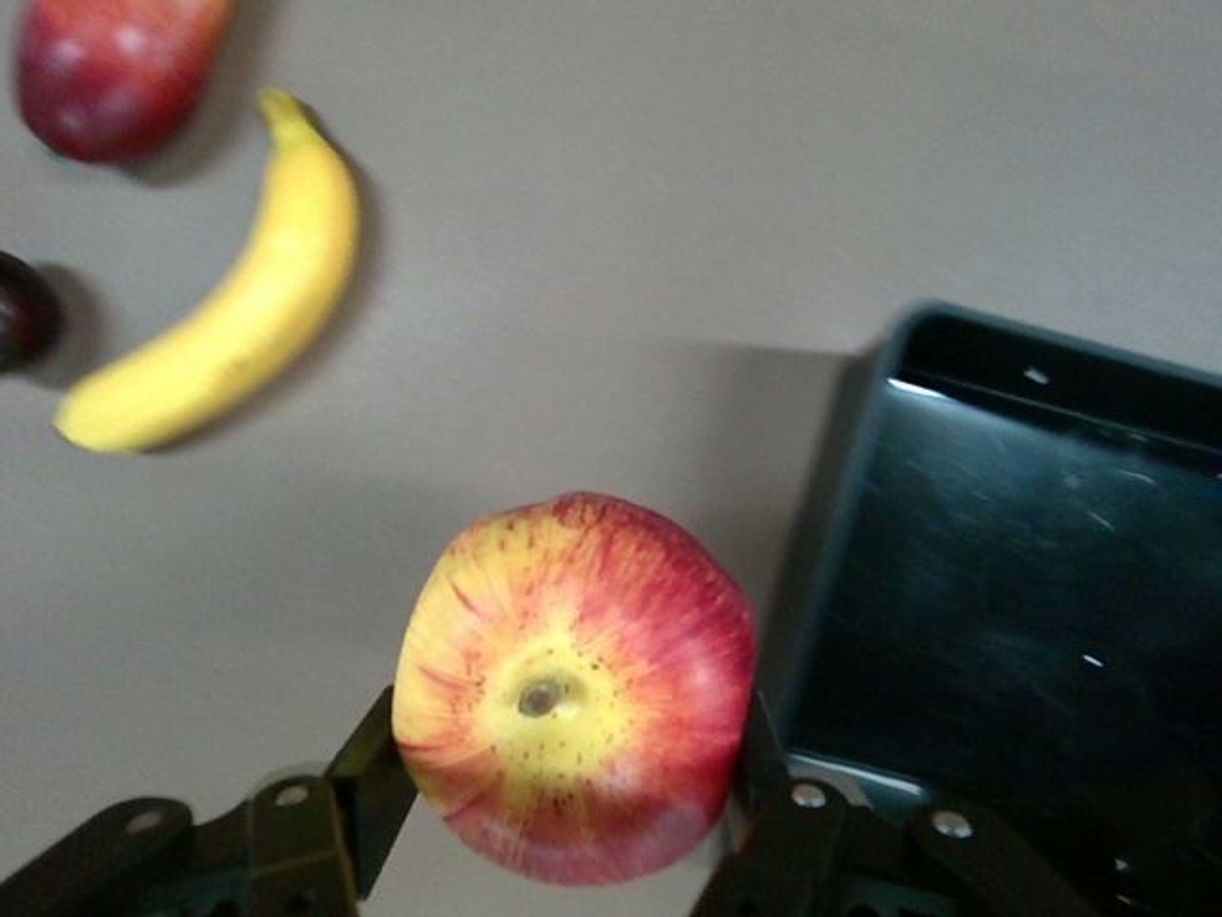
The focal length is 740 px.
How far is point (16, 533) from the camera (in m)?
0.377
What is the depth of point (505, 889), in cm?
37.3
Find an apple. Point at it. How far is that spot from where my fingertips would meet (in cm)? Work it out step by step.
Where the fingertips would meet: at (570, 746), depth ≈ 16.4 cm
Apple: at (573, 709), depth ≈ 12.4 cm
Ahead = object depth − fingertip depth = 12.4 − 16.4 = -4.0 cm
Right of the fingertips ≈ 0.3 cm
Down from the fingertips ≈ -2.2 cm
Distance = √(ahead² + right² + down²) = √((-4.0)² + 0.3² + (-2.2)²) = 4.6 cm
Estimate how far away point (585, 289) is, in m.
0.343
